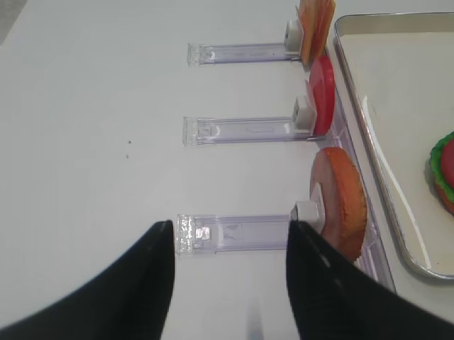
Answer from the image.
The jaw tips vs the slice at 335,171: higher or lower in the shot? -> lower
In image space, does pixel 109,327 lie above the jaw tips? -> no
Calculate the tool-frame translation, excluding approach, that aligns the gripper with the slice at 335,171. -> 7.8 centimeters to the right / 3.4 centimeters down
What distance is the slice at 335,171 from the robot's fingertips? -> approx. 15.3 centimeters
